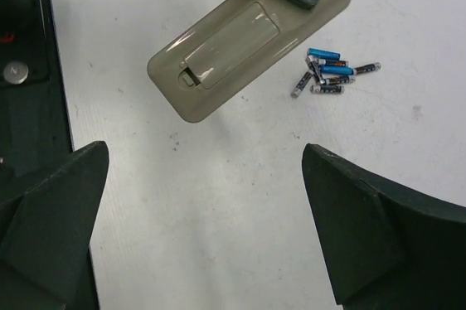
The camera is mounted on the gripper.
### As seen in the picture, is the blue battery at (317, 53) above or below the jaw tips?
Above

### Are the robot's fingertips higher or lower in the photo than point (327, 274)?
Higher

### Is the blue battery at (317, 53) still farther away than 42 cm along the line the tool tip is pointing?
No

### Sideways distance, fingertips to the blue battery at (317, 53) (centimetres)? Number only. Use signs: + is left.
-14.7

